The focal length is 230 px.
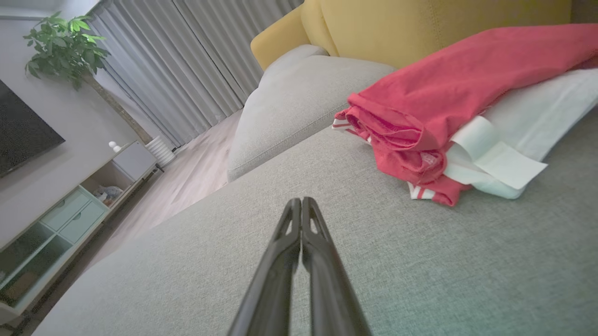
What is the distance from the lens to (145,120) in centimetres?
344.2

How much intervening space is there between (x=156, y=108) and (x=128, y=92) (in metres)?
0.417

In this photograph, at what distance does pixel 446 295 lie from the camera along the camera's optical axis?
12.9 cm

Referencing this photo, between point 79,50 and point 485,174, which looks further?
point 79,50

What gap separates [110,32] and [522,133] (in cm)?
434.0

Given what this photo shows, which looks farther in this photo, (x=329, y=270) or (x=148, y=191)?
(x=148, y=191)

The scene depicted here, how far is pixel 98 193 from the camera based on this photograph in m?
2.244

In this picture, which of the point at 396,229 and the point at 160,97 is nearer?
the point at 396,229

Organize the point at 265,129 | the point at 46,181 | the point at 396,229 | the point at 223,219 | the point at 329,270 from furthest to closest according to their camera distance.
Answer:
the point at 46,181 > the point at 265,129 > the point at 223,219 > the point at 396,229 > the point at 329,270

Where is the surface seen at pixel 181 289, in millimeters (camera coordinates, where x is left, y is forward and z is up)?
(128, 245, -111)

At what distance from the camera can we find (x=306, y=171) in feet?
0.973

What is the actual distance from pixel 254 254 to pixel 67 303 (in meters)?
0.460

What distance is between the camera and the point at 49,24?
7.387 feet

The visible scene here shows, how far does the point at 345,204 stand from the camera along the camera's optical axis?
21.6 cm

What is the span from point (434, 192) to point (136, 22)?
4125mm

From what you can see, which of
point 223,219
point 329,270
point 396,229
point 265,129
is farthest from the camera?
point 265,129

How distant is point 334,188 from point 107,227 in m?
2.881

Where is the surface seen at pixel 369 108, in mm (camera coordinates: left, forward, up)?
(-57, 188, 64)

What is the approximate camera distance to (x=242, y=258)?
0.229 meters

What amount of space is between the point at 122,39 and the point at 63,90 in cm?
107.6

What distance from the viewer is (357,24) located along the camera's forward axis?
31.58 inches

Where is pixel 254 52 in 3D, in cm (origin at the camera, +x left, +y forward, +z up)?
(51.0, 257.7, 150.9)

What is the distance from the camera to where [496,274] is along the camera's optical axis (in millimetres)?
124
